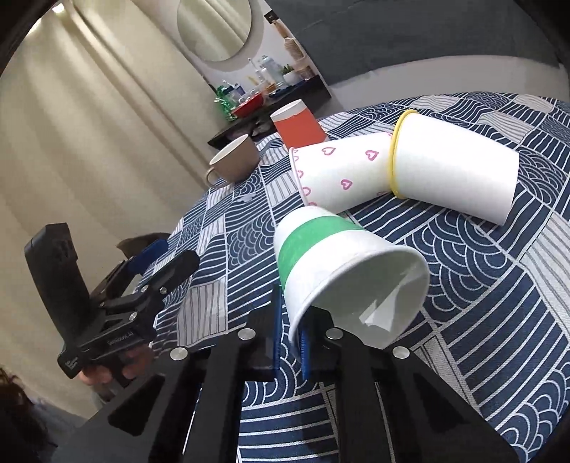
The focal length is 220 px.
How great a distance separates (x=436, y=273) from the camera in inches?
4.58

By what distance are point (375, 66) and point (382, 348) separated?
98.4 cm

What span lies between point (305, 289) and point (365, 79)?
39.48 inches

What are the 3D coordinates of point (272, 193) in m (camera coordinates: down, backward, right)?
(-0.066, -0.320, -0.017)

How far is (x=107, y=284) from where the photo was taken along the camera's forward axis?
0.166 m

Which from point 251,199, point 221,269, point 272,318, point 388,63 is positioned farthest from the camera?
point 388,63

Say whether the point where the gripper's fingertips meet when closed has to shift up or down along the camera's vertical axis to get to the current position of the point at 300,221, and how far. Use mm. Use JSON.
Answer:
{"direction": "up", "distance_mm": 46}

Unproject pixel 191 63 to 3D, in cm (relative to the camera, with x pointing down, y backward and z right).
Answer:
(-114.7, -99.9, -61.1)

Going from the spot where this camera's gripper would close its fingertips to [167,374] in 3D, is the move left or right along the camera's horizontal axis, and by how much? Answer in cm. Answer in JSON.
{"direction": "left", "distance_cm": 4.0}

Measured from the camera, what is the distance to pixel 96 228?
780mm

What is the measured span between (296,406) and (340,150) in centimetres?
18.8

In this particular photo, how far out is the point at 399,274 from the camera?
0.348 feet

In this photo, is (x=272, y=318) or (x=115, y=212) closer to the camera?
(x=272, y=318)

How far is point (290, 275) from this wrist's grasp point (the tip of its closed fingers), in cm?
3.5

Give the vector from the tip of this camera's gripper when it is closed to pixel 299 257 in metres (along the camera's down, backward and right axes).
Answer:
(-0.027, 0.029, 0.006)

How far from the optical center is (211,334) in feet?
0.620

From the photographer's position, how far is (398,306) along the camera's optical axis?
4.20 inches

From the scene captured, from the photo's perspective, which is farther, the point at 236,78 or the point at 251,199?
the point at 236,78

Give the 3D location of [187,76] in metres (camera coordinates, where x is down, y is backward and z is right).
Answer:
(-0.979, -0.963, -0.582)

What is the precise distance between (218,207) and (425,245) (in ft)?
1.191

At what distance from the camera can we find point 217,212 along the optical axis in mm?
396

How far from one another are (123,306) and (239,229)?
198 mm

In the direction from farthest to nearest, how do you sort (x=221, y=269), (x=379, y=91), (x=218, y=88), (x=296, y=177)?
(x=218, y=88), (x=379, y=91), (x=221, y=269), (x=296, y=177)

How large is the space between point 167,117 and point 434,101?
3.961 ft

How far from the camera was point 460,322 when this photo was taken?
0.287 feet

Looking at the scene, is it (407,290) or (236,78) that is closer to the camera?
(407,290)

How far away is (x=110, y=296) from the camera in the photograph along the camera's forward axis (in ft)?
0.516
